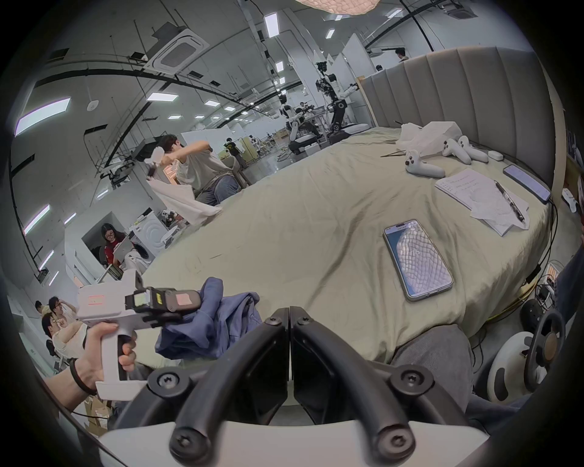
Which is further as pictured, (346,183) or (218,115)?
(218,115)

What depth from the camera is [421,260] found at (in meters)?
0.207

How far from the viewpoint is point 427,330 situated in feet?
0.461

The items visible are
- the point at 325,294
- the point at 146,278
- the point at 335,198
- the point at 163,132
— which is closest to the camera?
the point at 325,294

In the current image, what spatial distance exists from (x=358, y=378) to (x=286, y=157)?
4765mm

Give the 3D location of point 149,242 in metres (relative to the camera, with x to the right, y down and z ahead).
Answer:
(-2.252, 0.134, 2.112)

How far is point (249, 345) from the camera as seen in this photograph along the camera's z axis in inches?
2.44

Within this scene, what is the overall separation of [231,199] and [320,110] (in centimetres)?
367.4

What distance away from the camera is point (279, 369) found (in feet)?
0.243

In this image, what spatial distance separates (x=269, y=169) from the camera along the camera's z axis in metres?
4.090

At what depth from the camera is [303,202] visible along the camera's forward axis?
539mm

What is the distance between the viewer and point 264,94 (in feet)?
18.162

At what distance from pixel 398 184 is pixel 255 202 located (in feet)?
1.968

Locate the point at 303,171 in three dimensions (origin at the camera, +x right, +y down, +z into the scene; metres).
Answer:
(0.055, -0.307, 0.811)

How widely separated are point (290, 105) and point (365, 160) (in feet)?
12.638

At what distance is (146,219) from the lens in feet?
7.038

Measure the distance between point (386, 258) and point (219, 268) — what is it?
420 mm

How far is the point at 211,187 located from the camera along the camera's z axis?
152.3cm

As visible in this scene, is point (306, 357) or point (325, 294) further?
point (325, 294)

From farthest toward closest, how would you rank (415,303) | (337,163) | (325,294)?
(337,163) > (325,294) > (415,303)

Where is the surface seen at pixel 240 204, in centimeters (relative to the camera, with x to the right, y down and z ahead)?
(-27.8, -15.7, 88.4)

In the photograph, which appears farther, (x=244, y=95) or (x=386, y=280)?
(x=244, y=95)

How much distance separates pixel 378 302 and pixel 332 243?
159mm
